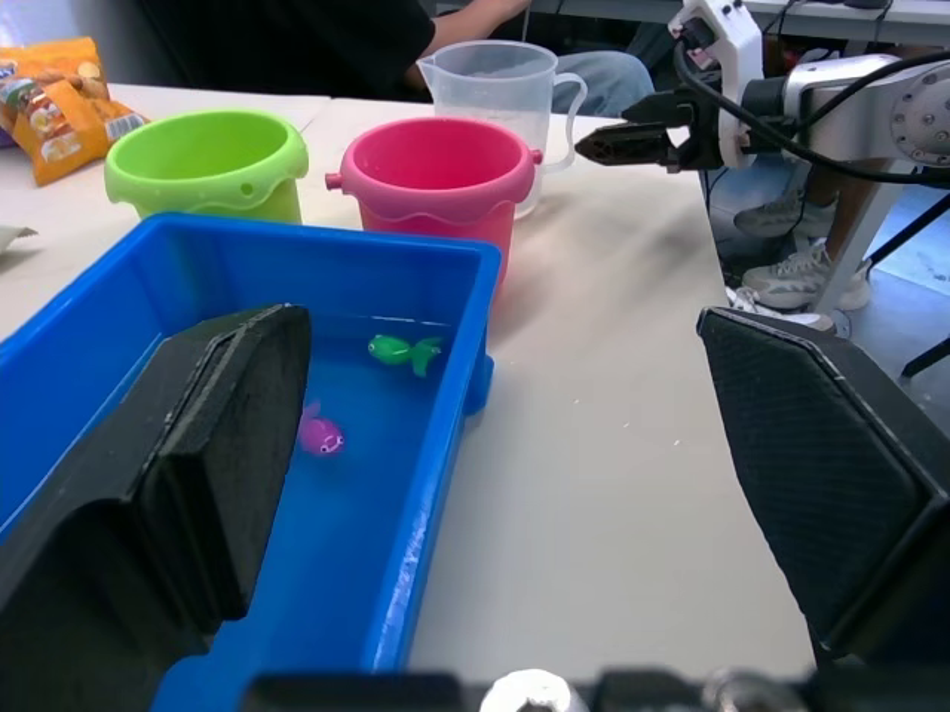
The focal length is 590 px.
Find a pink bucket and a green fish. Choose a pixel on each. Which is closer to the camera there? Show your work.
Pink bucket: at (443, 177), depth ≈ 40.1 cm
Green fish: at (388, 349), depth ≈ 32.2 cm
Comparison: 32.2 < 40.1
Answer: green fish
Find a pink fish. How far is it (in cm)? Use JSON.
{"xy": [321, 438], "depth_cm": 28.0}
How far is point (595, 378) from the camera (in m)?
0.335
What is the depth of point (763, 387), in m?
0.080
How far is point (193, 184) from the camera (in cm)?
32.0
